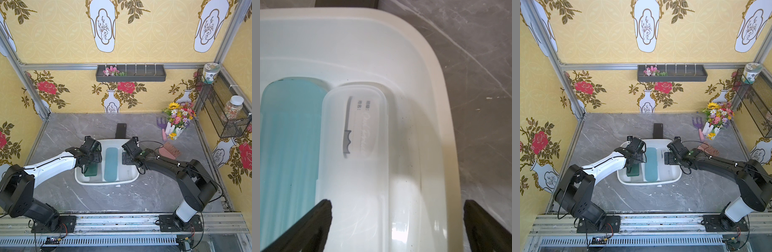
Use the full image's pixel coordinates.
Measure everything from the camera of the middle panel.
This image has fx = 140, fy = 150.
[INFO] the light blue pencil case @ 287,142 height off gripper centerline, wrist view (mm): up: 2
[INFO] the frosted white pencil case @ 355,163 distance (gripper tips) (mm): 71
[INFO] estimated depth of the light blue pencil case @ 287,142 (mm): 159
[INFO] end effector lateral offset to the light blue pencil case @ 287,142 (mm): left: 120
